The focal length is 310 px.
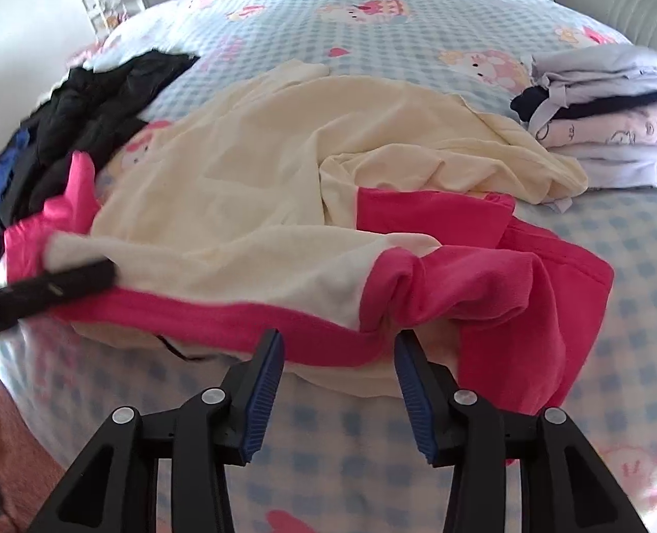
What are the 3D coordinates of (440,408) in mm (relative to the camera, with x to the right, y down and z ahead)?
(30, 39, 75)

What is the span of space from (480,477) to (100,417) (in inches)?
10.95

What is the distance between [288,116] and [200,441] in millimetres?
291

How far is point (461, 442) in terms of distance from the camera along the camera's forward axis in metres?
0.064

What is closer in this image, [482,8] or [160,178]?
[160,178]

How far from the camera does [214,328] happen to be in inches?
6.00

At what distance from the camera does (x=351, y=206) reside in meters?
0.205

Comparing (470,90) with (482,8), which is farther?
(482,8)

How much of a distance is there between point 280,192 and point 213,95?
10.44 inches

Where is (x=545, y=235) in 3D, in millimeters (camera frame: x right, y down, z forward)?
(160, -22, 191)

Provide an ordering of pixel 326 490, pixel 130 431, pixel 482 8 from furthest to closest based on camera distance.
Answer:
pixel 482 8
pixel 326 490
pixel 130 431

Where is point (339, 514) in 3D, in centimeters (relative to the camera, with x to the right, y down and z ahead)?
(0.6, 15.4, 14.9)

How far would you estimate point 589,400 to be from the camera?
0.140m

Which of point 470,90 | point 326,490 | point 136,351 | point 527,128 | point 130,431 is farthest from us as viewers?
point 470,90

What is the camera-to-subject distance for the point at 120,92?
1.554ft

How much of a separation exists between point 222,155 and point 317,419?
0.259 meters

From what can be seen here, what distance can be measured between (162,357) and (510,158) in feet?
1.112

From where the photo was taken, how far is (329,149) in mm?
241

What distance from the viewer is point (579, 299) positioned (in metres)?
0.153

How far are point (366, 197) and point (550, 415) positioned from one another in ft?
0.543

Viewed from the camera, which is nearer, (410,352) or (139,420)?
(139,420)

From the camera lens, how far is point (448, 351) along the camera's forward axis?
0.484 feet

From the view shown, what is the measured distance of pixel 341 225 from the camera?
0.671 ft
